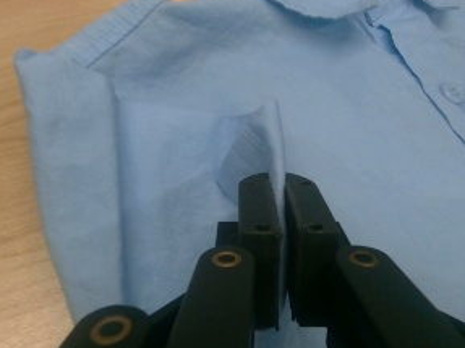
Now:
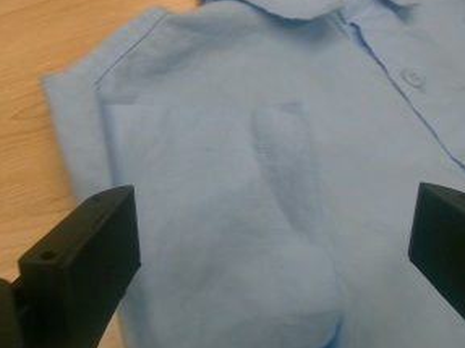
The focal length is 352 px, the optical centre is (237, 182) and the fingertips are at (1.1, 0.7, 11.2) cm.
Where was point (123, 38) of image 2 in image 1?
[107, 30]
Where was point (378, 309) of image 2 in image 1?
out of view
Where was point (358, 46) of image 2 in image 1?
[388, 53]
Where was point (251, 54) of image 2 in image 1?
[264, 57]
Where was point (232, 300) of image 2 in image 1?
out of view
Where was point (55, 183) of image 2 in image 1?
[10, 217]
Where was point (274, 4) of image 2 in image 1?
out of view
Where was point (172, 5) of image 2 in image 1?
out of view
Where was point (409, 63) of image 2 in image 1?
[447, 76]
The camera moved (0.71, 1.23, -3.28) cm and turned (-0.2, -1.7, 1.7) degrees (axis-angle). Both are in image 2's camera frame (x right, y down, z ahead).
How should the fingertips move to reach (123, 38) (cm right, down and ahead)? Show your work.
Same point in image 1: (107, 30)
Lens distortion: small
Corrected for the turn = (107, 30) rotated by (0.2, 1.7, -1.7) degrees = (114, 34)
Shift in x = 114 − 123 = -9 px, too small to triangulate
Depth ≈ 16.6 cm
Right of the camera = (x − centre x) × depth ÷ focal length = (123 − 237) × 16.6 ÷ 352 = -5.4 cm
Down from the camera = (y − centre y) × depth ÷ focal length = (38 − 182) × 16.6 ÷ 352 = -6.8 cm
Offset = (right, down, depth) − fingertips = (-5.4, -6.8, 16.6) − (1.1, 0.7, 11.2) = (-6.5, -7.5, 5.4) cm
Between the fingers? no
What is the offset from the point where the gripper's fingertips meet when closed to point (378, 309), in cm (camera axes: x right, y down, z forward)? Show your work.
Same point in image 1: out of view, so can't triangulate
Depth ≈ 14.0 cm
Right of the camera = (x − centre x) × depth ÷ focal length = (378 − 237) × 14.0 ÷ 352 = 5.6 cm
Down from the camera = (y − centre y) × depth ÷ focal length = (309 − 182) × 14.0 ÷ 352 = 5.1 cm
Offset = (right, down, depth) − fingertips = (5.6, 5.1, 14.0) − (1.1, 0.7, 11.2) = (4.5, 4.4, 2.8) cm
Between the fingers? no
